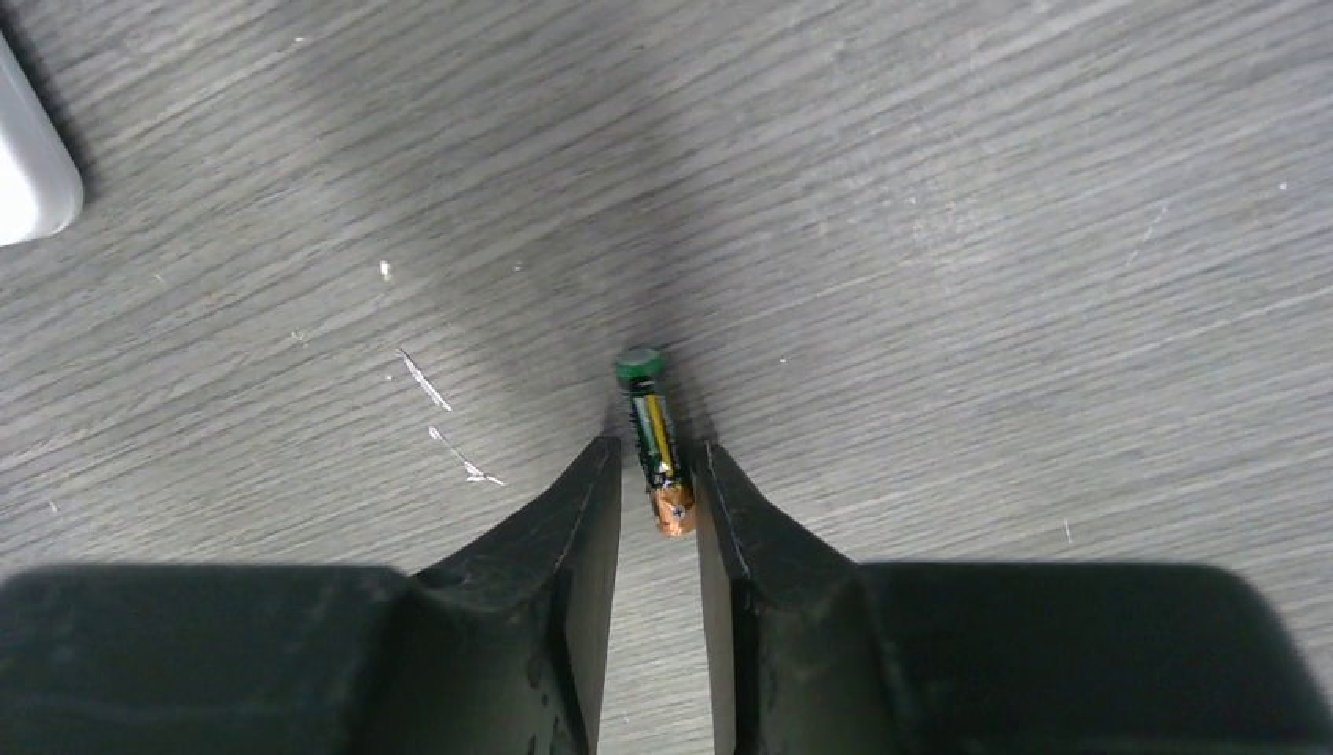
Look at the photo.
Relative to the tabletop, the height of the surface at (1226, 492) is 0 inches.
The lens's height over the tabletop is 5 inches.
